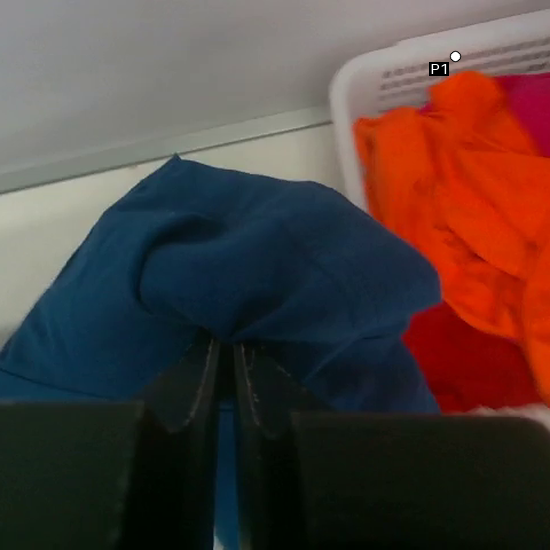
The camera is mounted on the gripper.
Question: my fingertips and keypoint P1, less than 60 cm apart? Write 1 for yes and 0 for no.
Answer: 1

